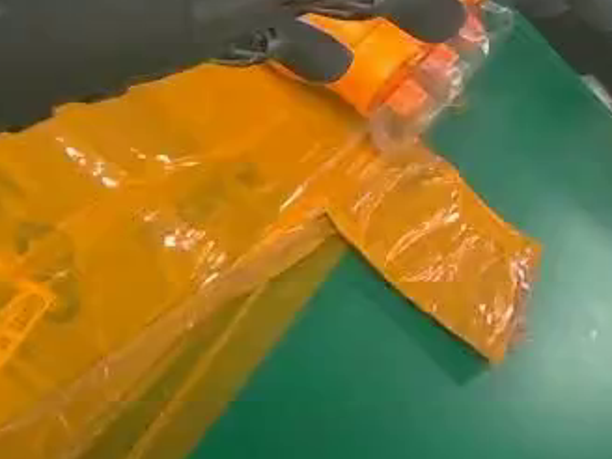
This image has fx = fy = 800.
Not the pixel distance, the real one: how far is the spot at pixel (21, 310) from the spot at pixel (34, 239) (centimetres)? Roughly is fine. Say it as you would aloud. Answer: Three centimetres.
Please tell me the depth of the spot at pixel (185, 383) as seen from the camera. (Unit: centimetres) Roughly is fine. Say it as you would aloud. Answer: Thirty-three centimetres.
Give me the range from the camera to the spot at pixel (34, 239). (Unit: centimetres) Roughly is fine. Say it as you would aloud. Answer: Thirty-three centimetres.
At what distance from the camera does the spot at pixel (292, 437) appear (centimetres)? Roughly is fine. Say it as you would aloud. Answer: Thirty-four centimetres.
Depth estimate for the spot at pixel (107, 221), please. (Unit: centimetres) Roughly is fine. Say it as you would aloud. Answer: Thirty-five centimetres.
Checking: how far is the spot at pixel (105, 379) from my camera right now (centimetres)? Roughly is fine. Say it as you would aloud. Answer: Thirty-one centimetres.
If you stretched a string from the spot at pixel (185, 383) straight to the spot at pixel (316, 454), how long would it be (centimetres)? Roughly is fine. Say it as you would aloud. Answer: Six centimetres.
What's the range from the camera to the spot at pixel (21, 310) (centimetres)? Roughly is fine. Say it as you would aloud. Answer: Thirty-one centimetres.
